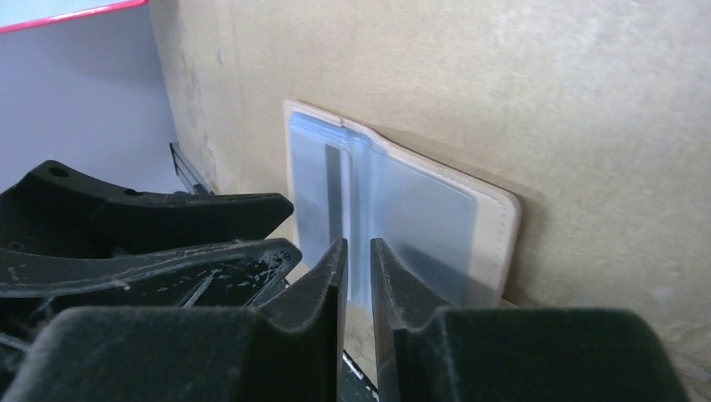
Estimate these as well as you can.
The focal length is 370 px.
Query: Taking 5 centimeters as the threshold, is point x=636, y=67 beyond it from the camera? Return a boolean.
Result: True
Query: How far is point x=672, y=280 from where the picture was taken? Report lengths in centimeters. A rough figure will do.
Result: The camera is 8 centimeters from point x=672, y=280.
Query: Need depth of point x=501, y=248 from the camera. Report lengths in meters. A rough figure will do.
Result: Point x=501, y=248 sits about 0.12 meters away.
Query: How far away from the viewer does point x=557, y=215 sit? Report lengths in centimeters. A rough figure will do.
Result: That's 10 centimeters.
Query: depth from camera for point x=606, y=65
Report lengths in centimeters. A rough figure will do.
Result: Roughly 8 centimeters from the viewpoint.
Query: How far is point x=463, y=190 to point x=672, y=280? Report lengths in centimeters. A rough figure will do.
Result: About 6 centimeters, straight-line.
